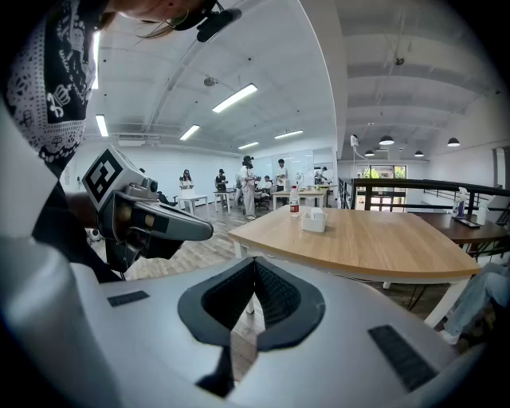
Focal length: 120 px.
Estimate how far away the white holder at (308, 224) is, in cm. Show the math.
Real size ≈ 11.8 cm
Edge pixels: (301, 221), (325, 222)
Apparent size = sqrt((325 - 301)^2 + (222 - 221)^2) = 24 px
Distance from the camera = focal length * real size / apparent size = 120 * 11.8 / 24 = 59.0 cm
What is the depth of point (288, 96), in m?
2.81
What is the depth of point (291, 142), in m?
5.19
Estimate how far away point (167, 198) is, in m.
4.02
